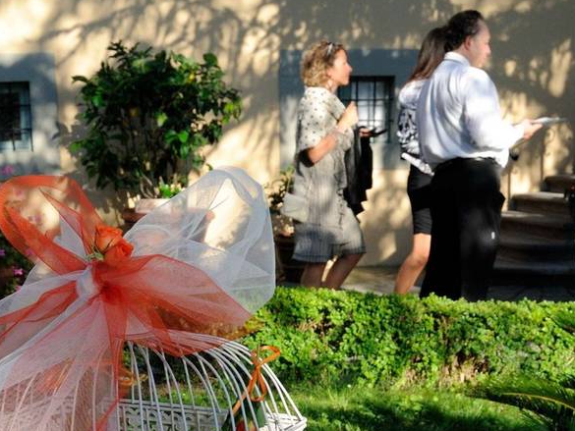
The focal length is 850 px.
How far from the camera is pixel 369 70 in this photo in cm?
846

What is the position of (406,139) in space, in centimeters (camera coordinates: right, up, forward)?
(75, 48, 550)

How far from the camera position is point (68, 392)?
76.2 inches

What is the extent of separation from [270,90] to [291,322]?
153 inches

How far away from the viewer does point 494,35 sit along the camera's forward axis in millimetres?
8781

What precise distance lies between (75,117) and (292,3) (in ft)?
7.75

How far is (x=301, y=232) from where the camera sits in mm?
5569

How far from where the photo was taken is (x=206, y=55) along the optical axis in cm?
754

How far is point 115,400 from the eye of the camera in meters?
1.97

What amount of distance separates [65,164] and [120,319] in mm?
6231

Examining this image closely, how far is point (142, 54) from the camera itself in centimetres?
753

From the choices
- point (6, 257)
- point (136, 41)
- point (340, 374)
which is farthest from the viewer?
point (136, 41)

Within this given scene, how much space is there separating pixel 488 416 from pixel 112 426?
2728 mm

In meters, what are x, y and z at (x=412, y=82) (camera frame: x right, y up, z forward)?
(0.78, 0.83, 5.42)

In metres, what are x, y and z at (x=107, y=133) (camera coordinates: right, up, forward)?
(-1.64, 0.76, 7.67)

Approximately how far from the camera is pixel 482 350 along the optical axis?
4.75 meters

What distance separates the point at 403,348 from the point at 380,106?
4387 mm

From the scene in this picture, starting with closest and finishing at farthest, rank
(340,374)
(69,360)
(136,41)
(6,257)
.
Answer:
(69,360) < (340,374) < (6,257) < (136,41)

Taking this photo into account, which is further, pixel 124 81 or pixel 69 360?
pixel 124 81

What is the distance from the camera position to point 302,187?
18.2 ft

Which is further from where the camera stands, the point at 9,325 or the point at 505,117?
the point at 505,117

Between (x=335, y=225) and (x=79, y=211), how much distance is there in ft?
11.3
